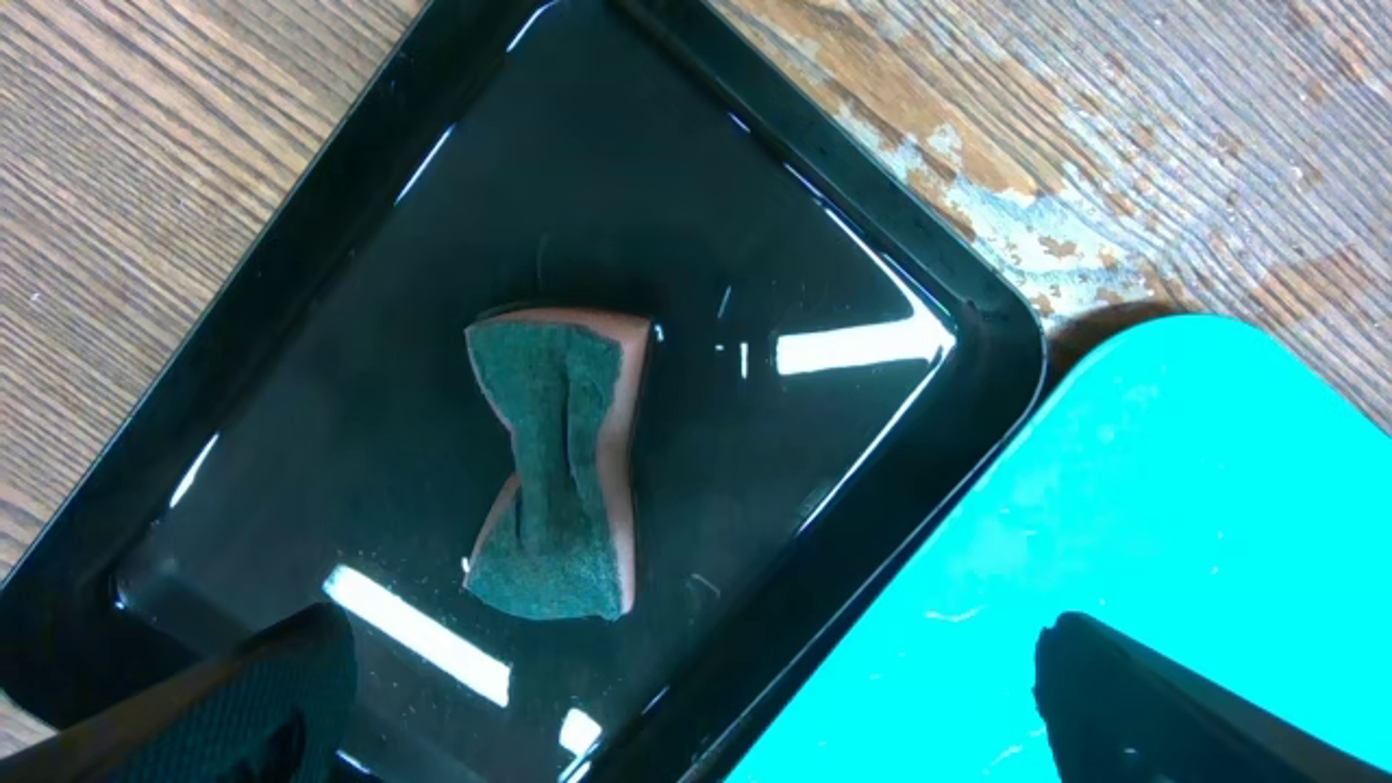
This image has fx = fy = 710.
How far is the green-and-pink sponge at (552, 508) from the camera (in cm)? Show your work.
Physical span ~ 9.6 cm
Opposite edges: (550, 619), (558, 310)
Span in pixels = sqrt((558 - 550)**2 + (619 - 310)**2) = 309 px
Distance = focal length * physical span / span in pixels = 710 * 9.6 / 309 = 22.1 cm
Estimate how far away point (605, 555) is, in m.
0.22
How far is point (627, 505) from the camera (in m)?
0.23
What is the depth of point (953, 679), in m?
0.26
